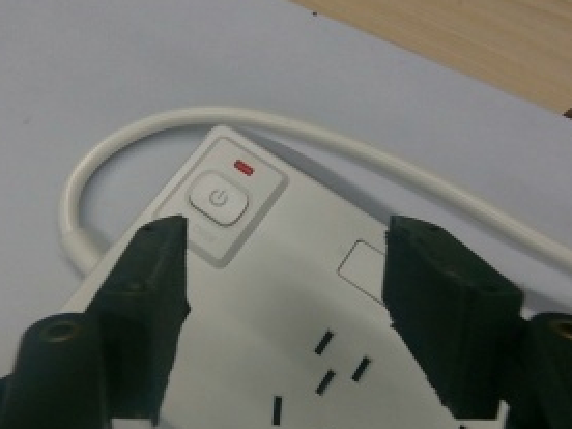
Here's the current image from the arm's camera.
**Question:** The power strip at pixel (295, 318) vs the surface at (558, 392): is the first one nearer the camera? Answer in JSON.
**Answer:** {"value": false}

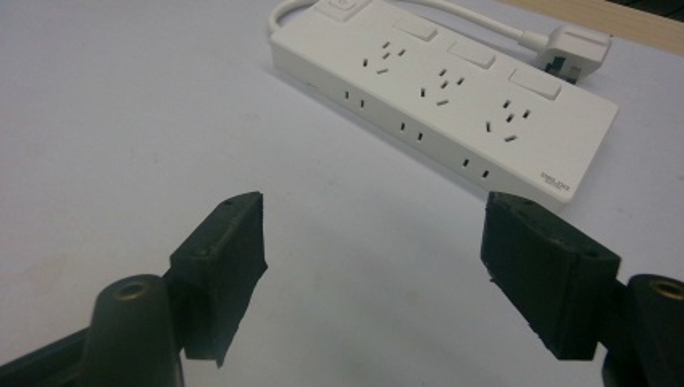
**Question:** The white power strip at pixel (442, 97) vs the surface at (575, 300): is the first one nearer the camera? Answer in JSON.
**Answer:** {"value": false}

